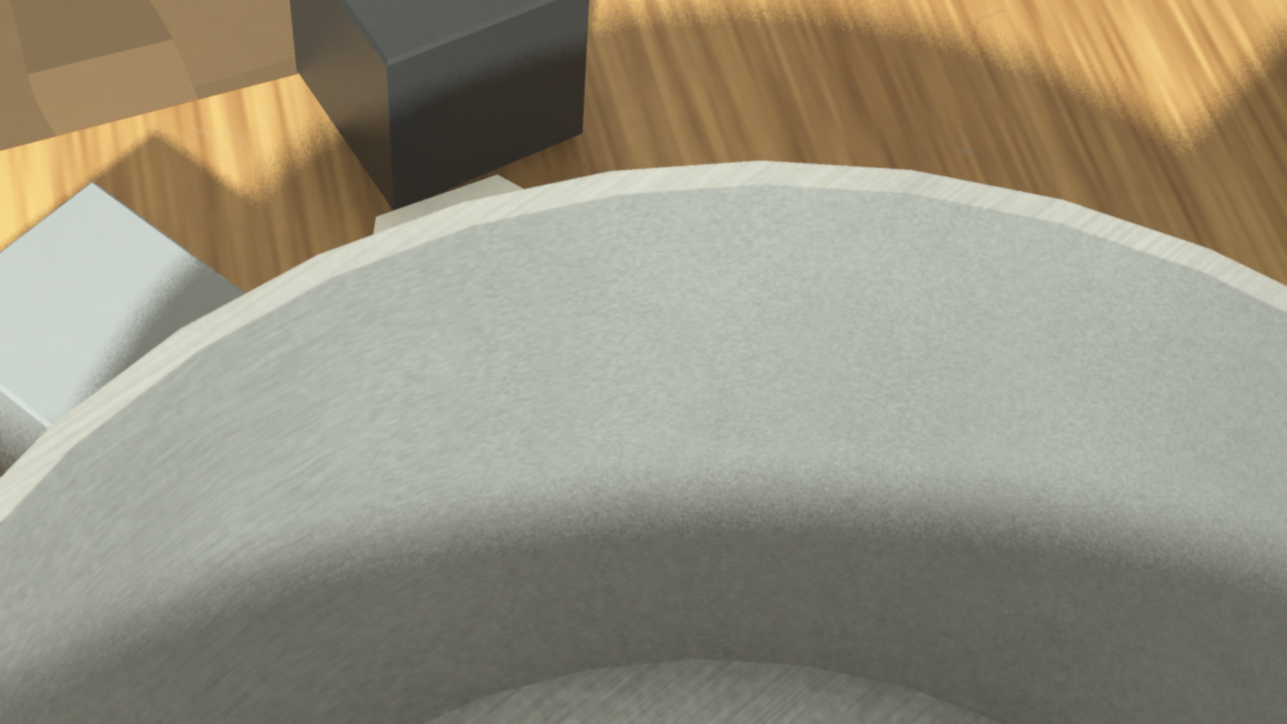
The depth of the surface at (10, 400) is 27.9 centimeters.
From the lens, the surface at (703, 7) is about 36.7 centimeters away.
Comparing the surface at (930, 673) with the surface at (1057, 468), the object at greater depth is the surface at (930, 673).
In this image, the depth of the surface at (937, 401) is roughly 24.5 centimeters.
The real-world distance between the surface at (10, 400) and the surface at (1273, 616) is approximately 15.1 centimeters.
From the lens, the surface at (1273, 616) is about 24.4 centimeters away.
